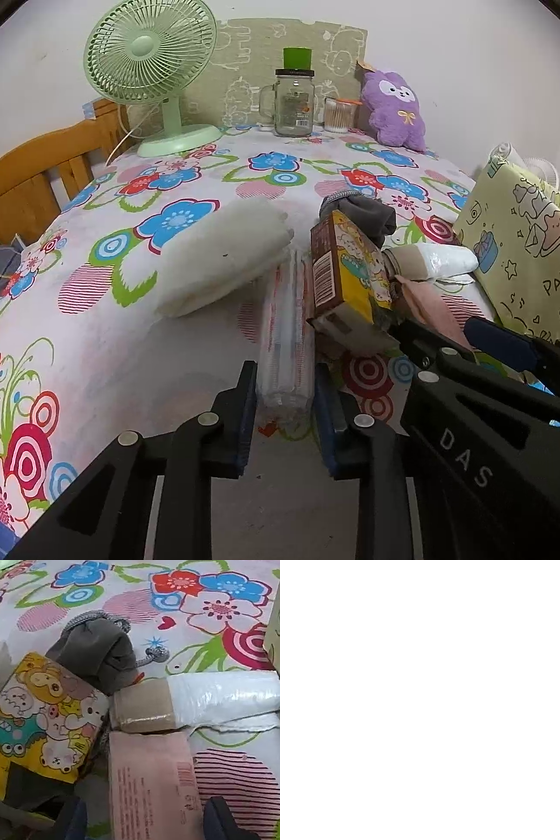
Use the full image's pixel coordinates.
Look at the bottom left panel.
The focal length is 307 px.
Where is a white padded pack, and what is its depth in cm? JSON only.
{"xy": [221, 701], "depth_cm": 15.2}
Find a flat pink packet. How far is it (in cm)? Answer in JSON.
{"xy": [159, 825], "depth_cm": 11.8}
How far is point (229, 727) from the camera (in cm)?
15.8
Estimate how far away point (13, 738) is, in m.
0.120
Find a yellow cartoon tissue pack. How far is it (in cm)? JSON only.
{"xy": [35, 731], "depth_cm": 12.7}
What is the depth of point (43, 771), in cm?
12.2
